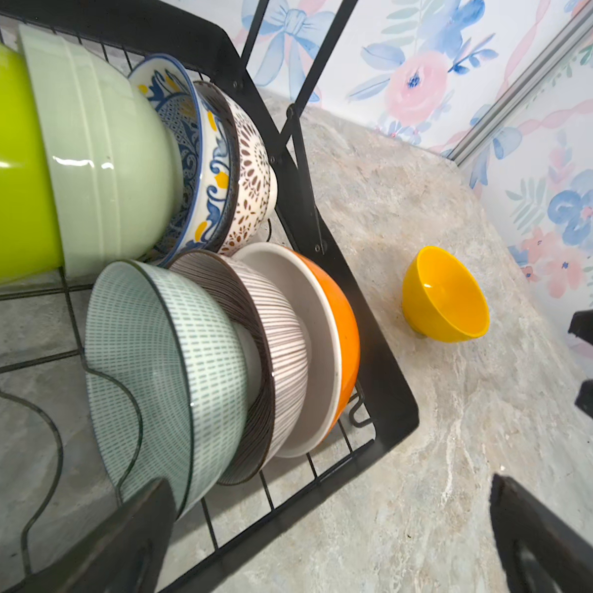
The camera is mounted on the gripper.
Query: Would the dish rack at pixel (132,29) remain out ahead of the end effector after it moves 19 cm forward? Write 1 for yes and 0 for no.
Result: 1
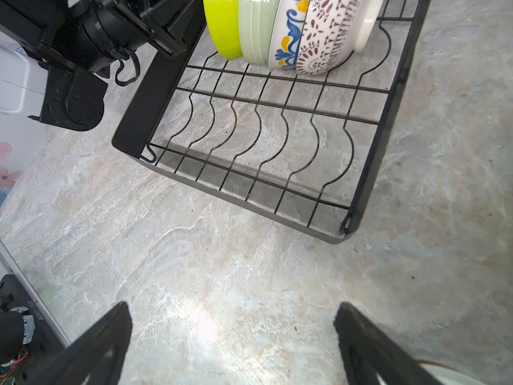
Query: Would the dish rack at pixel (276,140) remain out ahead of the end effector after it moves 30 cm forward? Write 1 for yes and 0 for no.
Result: 0
